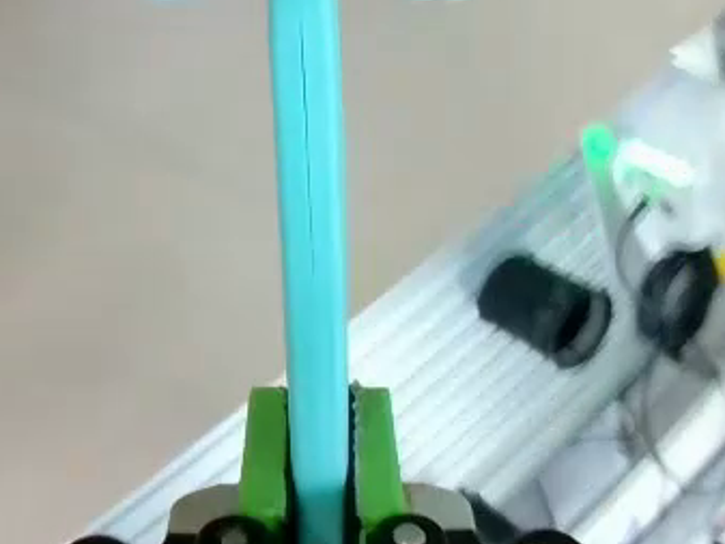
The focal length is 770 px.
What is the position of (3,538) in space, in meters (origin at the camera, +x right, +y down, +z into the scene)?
(-0.196, 0.150, 0.381)

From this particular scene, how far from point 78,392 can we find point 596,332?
0.500m

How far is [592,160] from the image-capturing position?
74.4cm

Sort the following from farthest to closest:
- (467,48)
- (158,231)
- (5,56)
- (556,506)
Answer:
(556,506)
(467,48)
(158,231)
(5,56)

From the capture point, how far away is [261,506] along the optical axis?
121mm

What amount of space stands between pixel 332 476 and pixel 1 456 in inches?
11.94

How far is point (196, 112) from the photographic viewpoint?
36.0 centimetres

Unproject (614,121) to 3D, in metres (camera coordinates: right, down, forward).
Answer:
(0.254, -0.148, 0.741)

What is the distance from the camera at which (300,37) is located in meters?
0.111

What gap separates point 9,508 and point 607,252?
2.089ft

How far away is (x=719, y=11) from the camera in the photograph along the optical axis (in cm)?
56.3

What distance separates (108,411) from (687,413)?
771 mm

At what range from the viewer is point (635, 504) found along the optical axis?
2.986 feet

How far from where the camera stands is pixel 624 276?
85.4 cm

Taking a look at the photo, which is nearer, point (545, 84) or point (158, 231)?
point (158, 231)

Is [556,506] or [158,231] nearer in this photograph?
[158,231]

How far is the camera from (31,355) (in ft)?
1.164
